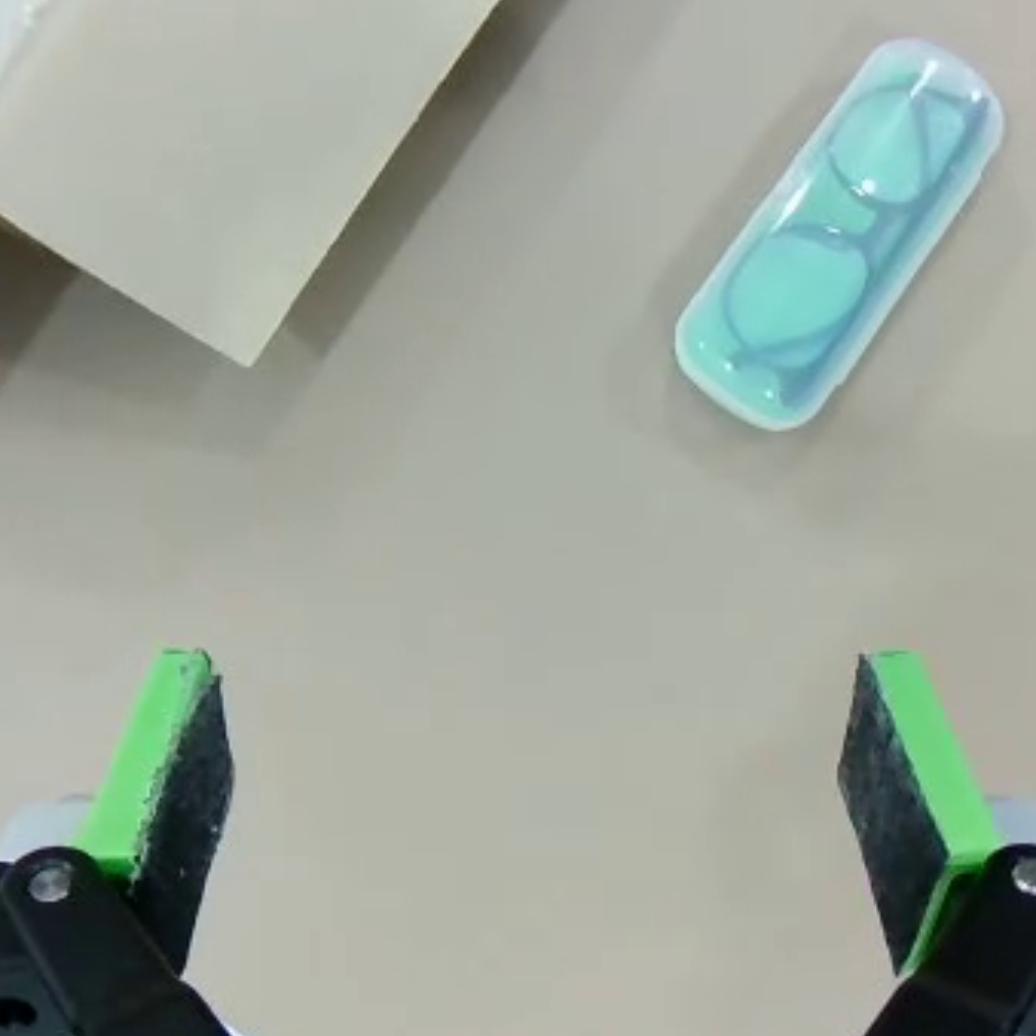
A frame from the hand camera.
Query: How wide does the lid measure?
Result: Approximately 6.2 centimetres.
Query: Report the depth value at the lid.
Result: Close to 39.7 centimetres.
